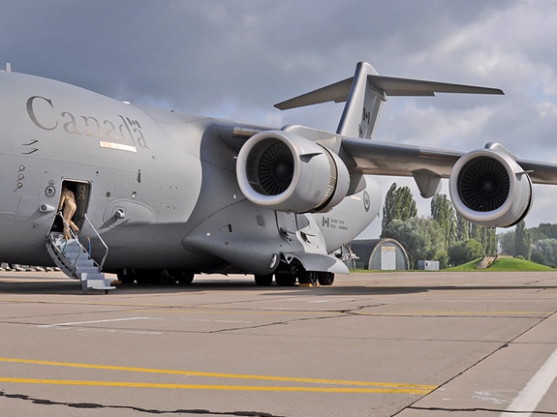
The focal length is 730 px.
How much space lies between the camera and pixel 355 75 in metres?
24.0

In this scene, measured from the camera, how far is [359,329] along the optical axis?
7.59 meters

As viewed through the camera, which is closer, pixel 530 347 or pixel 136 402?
pixel 136 402

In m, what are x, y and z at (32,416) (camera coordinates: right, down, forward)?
(-1.16, 0.98, 3.58)

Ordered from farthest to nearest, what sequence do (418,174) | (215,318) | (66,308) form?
(418,174) > (66,308) > (215,318)

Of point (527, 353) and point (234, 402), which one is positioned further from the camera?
point (527, 353)

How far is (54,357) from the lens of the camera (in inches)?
220

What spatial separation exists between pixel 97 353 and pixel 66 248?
1034 centimetres

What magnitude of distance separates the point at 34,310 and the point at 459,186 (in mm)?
9861

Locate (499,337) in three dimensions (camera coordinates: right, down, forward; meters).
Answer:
(2.05, 1.19, 6.81)

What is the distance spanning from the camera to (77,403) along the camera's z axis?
12.7 feet

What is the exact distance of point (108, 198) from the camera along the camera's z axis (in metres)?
16.5

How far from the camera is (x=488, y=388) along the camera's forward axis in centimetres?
423

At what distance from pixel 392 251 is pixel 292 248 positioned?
59.1 meters

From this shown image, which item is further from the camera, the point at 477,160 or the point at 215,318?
the point at 477,160

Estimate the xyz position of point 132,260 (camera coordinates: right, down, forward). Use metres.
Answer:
(-3.66, 1.30, 18.56)

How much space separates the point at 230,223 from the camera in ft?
64.7

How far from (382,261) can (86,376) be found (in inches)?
2905

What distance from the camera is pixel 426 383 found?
4.42 m

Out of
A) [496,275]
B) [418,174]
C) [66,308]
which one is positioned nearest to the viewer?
[66,308]

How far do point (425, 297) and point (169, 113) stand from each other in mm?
8813

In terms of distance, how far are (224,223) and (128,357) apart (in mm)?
13999

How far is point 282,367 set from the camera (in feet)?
16.7
